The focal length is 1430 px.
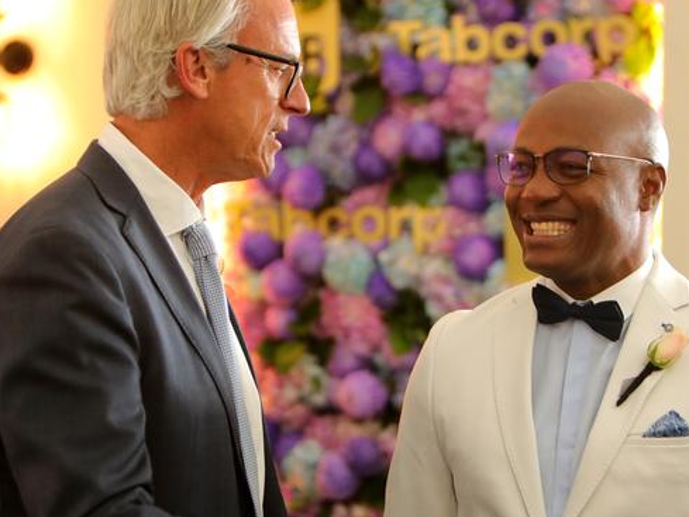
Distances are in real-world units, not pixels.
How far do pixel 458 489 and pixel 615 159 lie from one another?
0.66 metres

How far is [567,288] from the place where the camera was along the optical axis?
2645 mm

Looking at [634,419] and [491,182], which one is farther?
[491,182]

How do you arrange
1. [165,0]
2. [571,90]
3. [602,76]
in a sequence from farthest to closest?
[602,76] → [571,90] → [165,0]

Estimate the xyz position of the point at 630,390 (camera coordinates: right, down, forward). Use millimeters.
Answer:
(501, 232, 2493)

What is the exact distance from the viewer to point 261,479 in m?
2.31

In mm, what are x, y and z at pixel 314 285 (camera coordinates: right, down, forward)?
(-90, 81, 4346)

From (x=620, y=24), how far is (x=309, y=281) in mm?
1189

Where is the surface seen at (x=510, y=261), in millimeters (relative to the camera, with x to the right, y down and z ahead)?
(484, 8, 4158)

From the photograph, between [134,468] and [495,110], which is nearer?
[134,468]

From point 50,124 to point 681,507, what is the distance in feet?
11.0

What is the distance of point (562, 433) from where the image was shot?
2528mm

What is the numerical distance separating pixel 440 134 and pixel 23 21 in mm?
1847

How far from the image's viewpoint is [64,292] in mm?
1923

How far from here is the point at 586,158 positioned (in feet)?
8.40

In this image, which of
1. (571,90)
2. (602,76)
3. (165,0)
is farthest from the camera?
(602,76)

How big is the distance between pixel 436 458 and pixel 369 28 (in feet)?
6.42

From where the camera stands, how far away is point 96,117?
203 inches

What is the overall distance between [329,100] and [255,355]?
803 millimetres

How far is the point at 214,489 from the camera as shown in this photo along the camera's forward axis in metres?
2.11

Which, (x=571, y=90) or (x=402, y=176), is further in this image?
(x=402, y=176)

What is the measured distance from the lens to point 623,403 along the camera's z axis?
2481 mm

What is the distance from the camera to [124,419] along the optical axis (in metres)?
1.90
